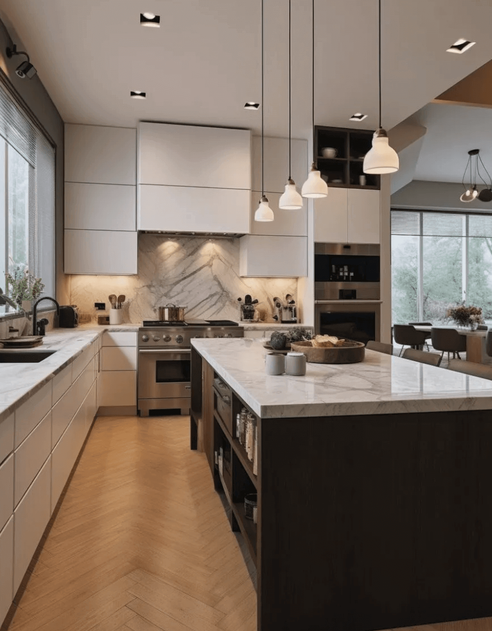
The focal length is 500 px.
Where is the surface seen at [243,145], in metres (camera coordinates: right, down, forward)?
(-0.03, -1.74, 5.09)

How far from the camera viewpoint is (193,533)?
8.04 ft

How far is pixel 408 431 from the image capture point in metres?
1.66

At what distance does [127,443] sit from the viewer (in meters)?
3.94

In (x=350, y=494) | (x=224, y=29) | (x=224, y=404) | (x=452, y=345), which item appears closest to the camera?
(x=350, y=494)

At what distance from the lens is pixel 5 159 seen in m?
3.48

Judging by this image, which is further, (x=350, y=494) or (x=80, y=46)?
(x=80, y=46)

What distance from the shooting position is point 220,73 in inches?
151

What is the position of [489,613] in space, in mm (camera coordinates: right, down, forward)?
(863, 1055, 1767)

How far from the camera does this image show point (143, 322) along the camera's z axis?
5.11m

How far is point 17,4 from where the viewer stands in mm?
2951

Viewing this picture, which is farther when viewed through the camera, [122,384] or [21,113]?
[122,384]

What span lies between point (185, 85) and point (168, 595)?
12.0 feet

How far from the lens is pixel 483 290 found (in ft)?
31.4

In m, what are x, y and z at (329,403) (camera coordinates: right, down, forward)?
(0.27, 0.28, 1.58)

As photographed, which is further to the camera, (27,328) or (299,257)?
(299,257)

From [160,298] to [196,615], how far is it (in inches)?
157

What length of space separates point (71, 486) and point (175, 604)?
1409 millimetres

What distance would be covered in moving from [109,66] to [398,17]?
6.81ft

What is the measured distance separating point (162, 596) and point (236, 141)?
425 centimetres

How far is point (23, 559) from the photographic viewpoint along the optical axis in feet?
5.93

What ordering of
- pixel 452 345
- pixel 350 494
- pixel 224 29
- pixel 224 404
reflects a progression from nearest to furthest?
pixel 350 494 < pixel 224 404 < pixel 224 29 < pixel 452 345

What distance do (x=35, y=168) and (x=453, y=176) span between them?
291 inches
